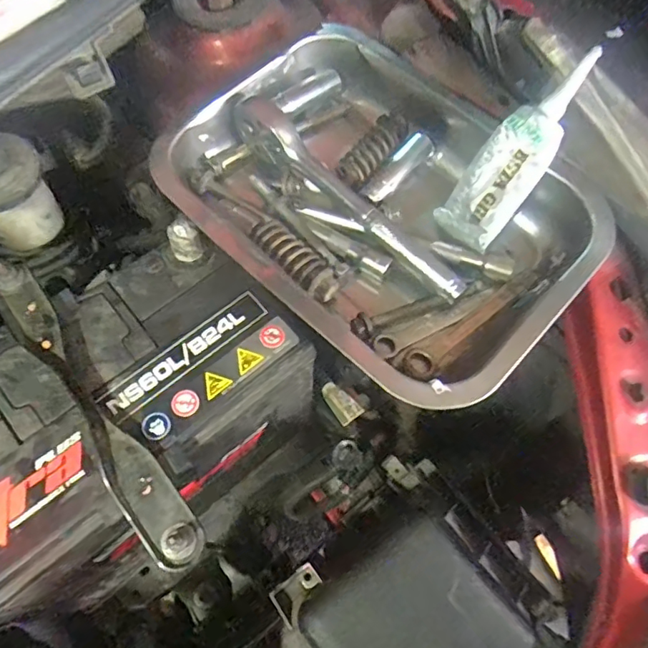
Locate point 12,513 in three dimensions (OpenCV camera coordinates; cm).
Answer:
(-15.7, 9.5, 26.7)

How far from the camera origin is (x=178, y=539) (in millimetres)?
264

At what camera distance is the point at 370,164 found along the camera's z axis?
0.35 meters

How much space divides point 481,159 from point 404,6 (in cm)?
15.6

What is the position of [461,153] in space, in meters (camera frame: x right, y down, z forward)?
(0.095, -0.118, 0.365)

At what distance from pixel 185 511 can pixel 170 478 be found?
19mm

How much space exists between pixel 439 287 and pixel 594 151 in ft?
0.46

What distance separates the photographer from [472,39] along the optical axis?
14.26 inches

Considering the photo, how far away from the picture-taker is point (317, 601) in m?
0.27

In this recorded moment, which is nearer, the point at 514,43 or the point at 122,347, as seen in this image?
the point at 122,347

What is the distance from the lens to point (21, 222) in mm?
335

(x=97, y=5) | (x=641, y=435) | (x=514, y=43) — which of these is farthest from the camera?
(x=514, y=43)

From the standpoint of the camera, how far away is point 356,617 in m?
0.27

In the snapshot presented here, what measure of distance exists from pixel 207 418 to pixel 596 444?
23.8 centimetres

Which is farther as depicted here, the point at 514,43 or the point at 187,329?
the point at 514,43

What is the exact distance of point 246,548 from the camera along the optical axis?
1.862 feet

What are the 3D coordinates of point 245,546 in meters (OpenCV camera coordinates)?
(-0.084, 0.238, 0.568)

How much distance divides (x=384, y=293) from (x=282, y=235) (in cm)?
7.5

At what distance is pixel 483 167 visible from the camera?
330 mm

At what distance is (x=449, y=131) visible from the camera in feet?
1.20

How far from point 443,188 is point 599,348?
5.78 inches

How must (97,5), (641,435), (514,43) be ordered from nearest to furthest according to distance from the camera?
1. (97,5)
2. (641,435)
3. (514,43)

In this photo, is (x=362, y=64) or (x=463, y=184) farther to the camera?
(x=362, y=64)
